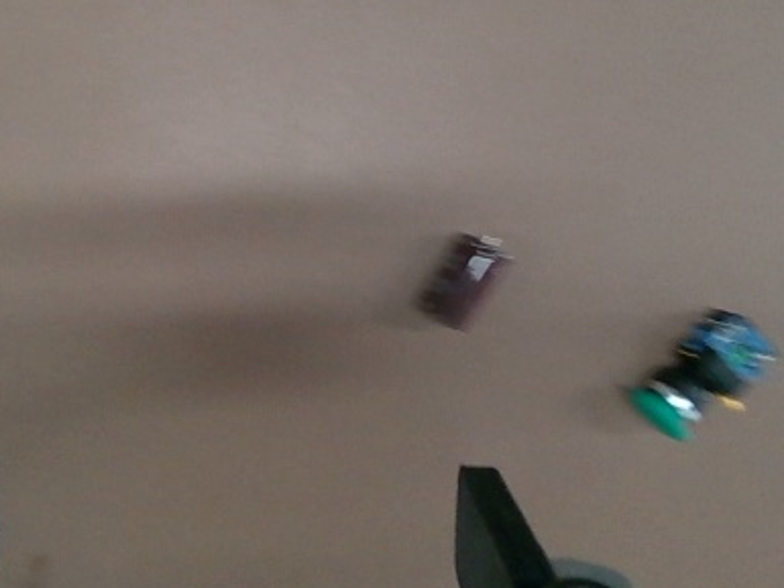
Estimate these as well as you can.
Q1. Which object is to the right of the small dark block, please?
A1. The green-capped switch

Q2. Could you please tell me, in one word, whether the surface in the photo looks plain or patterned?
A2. Plain

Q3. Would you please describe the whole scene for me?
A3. A slightly blurry view shows a plain, brownish surface with soft shadows across it. Two small objects lie on it: a dark, blocky one with a pale patch, and one with a green cap, a black middle and a blue end. A dark part, probably of the gripper, reaches in from the bottom edge.

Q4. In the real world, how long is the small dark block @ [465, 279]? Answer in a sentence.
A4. Tip to tip, the small dark block @ [465, 279] measures about 0.061 m.

